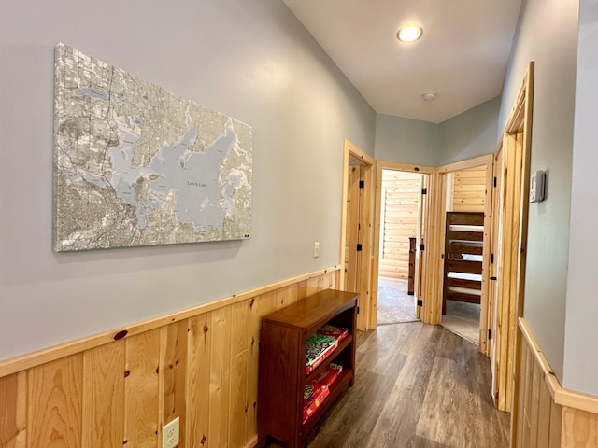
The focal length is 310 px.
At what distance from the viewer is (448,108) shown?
3439 mm

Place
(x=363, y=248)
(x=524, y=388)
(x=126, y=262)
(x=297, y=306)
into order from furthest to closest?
(x=363, y=248), (x=297, y=306), (x=524, y=388), (x=126, y=262)

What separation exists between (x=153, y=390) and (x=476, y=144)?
359 centimetres

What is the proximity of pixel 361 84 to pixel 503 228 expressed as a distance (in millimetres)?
1789

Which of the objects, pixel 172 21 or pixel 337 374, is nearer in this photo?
pixel 172 21

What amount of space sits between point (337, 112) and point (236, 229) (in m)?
1.63

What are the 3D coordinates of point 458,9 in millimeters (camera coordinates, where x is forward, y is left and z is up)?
(1864, -967, 1302)

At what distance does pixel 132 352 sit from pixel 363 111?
3.00 meters

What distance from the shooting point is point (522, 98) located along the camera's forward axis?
163 centimetres

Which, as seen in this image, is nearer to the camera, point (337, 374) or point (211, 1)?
point (211, 1)

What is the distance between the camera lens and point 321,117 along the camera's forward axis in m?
2.40

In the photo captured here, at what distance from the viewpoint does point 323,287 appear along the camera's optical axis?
2576mm

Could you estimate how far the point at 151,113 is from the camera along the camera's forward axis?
1127 mm

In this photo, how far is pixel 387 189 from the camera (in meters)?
7.10

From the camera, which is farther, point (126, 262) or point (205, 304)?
point (205, 304)

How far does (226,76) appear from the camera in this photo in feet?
4.84

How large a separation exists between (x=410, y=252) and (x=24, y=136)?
5.49 metres

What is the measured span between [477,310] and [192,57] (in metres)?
5.09

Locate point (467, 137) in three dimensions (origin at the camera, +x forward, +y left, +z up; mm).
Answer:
(3439, -1889, 968)

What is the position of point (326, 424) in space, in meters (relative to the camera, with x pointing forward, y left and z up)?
(2.03, -0.18, -1.33)

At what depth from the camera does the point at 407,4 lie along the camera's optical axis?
72.0 inches

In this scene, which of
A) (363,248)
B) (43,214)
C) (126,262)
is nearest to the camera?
(43,214)

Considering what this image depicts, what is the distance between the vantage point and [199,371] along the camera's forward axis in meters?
1.40
